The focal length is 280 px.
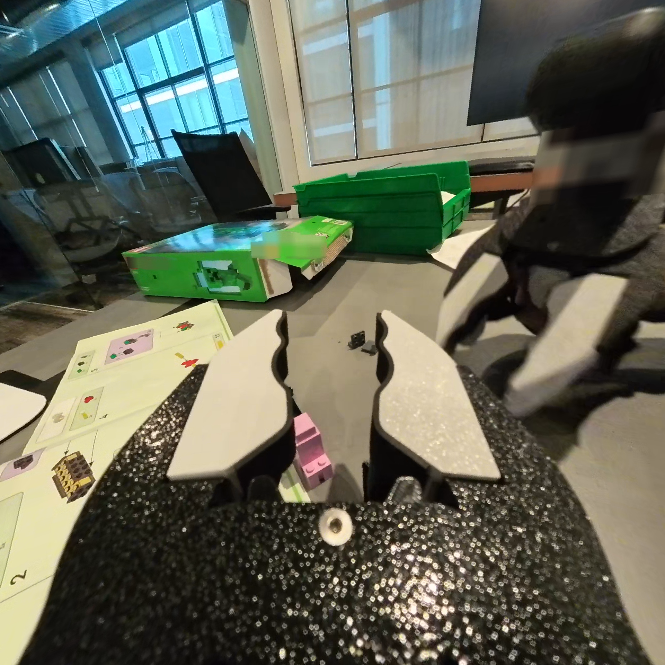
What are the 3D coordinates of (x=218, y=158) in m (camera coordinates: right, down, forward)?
(-0.513, -0.778, 1.249)

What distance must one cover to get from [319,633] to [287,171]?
4.591 metres

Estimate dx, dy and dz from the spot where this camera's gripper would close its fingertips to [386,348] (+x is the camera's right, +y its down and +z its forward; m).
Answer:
(0.019, 0.015, -0.043)

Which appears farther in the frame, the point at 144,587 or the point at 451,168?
the point at 451,168

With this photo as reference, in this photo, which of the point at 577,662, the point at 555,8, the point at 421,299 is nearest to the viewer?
the point at 577,662

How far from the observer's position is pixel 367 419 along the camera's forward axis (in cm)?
20.8

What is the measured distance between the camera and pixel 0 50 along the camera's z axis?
323.0 centimetres

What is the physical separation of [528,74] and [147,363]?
2.840m

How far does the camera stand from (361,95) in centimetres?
344.9

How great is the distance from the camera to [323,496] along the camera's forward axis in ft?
0.539

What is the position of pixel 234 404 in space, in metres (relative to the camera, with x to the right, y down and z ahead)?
(-0.028, 0.020, 0.078)

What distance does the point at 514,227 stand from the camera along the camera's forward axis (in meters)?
0.185

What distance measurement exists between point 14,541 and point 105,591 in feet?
0.635

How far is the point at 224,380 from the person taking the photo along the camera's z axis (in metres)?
0.086

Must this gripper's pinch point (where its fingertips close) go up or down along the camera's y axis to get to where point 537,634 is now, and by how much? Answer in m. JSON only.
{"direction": "down", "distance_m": 0.051}

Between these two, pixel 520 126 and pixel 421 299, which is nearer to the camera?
pixel 421 299

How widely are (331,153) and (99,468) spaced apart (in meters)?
4.553

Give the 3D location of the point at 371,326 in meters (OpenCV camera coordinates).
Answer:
(0.044, -0.006, 0.317)

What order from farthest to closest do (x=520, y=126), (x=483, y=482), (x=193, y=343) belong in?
(x=520, y=126), (x=193, y=343), (x=483, y=482)

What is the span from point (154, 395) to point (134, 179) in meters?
4.244

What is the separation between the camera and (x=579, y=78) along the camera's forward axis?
0.109m

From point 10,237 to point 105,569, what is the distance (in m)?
4.540

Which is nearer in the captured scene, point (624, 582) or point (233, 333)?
point (624, 582)

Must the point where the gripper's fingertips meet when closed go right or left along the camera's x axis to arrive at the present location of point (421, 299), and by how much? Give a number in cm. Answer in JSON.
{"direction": "right", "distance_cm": 11.5}

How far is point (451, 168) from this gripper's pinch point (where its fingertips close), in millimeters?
580

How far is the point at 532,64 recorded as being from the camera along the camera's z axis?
1.857 m

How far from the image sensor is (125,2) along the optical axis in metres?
3.181
